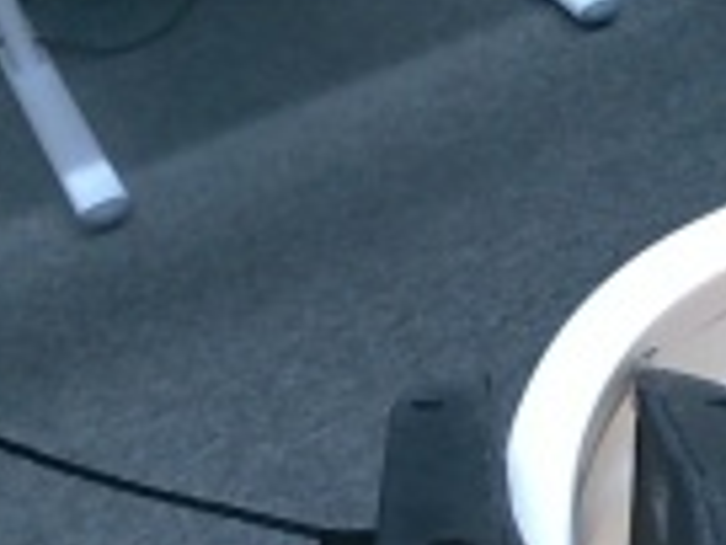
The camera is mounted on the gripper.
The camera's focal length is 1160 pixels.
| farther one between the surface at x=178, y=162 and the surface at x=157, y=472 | the surface at x=178, y=162 |
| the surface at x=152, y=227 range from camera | 1.5 m |
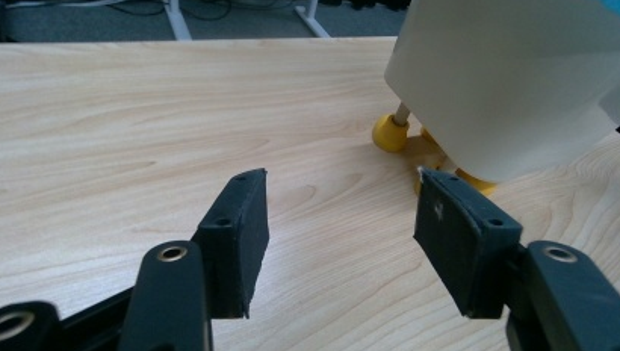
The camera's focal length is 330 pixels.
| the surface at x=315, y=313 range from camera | 0.2 m |
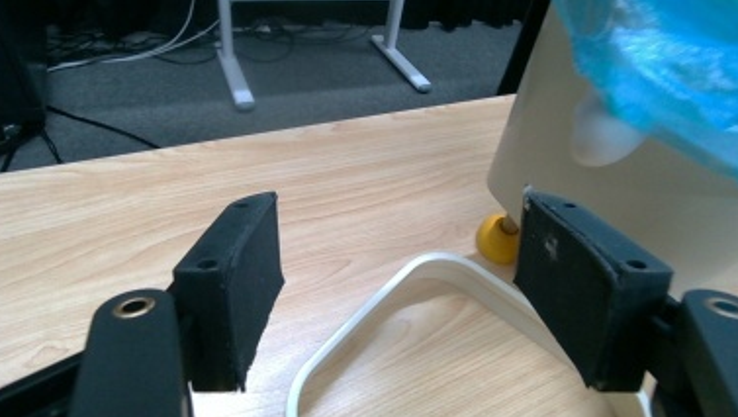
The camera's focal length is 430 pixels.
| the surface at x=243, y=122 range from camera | 1.5 m |
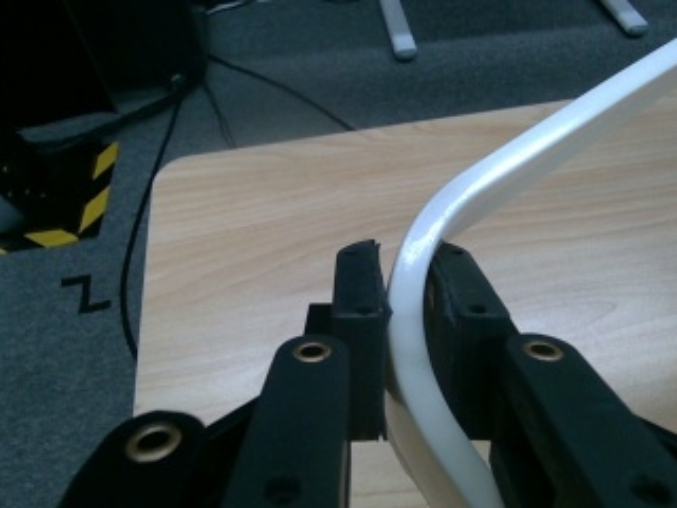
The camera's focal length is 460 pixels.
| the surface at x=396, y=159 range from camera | 0.3 m |
